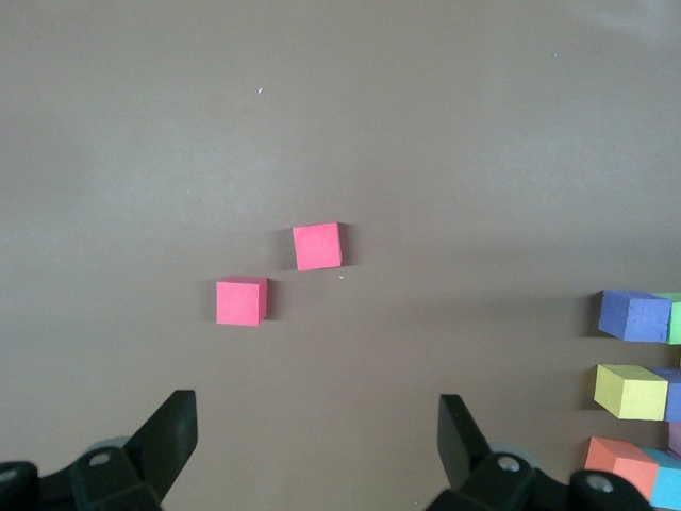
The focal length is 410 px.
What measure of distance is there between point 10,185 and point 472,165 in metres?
0.693

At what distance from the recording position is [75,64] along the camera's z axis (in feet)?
1.953

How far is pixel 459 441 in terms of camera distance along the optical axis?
12.2 centimetres

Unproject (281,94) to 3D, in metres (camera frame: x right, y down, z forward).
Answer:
(-0.090, -0.240, 0.595)

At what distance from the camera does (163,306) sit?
63.5 cm

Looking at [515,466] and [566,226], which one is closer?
[515,466]

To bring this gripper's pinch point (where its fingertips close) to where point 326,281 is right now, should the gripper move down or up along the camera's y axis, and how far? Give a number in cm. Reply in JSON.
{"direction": "up", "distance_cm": 3.0}

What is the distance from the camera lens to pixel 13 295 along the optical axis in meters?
0.635

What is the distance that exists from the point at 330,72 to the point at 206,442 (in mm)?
601

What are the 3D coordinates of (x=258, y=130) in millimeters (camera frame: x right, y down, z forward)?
(-125, -190, 601)

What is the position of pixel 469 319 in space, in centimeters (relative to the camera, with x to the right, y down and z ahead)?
(19.3, 9.1, 63.0)

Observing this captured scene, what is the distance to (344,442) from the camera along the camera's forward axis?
657mm

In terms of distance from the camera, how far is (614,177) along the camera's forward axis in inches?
23.74

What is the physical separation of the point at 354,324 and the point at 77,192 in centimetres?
46.4

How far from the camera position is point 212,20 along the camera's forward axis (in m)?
0.585

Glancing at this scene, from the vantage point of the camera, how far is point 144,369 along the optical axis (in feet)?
2.124

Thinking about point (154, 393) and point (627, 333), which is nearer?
point (627, 333)

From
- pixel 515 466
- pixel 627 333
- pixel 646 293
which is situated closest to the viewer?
pixel 515 466

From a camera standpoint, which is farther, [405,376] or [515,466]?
[405,376]

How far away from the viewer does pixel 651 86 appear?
0.587 metres

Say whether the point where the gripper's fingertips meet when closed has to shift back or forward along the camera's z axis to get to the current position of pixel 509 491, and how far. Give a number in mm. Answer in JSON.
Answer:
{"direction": "back", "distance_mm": 69}

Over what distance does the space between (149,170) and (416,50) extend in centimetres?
42.8

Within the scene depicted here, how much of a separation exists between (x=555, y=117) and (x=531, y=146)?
5.3cm

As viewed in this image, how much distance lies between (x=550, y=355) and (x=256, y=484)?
51.3cm

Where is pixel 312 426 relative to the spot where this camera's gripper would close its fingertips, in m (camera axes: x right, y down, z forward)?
(-0.040, 0.202, 0.490)

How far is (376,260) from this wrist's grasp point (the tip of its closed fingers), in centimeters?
46.4

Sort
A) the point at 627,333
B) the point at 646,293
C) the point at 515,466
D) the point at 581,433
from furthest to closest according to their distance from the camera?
the point at 581,433
the point at 646,293
the point at 627,333
the point at 515,466
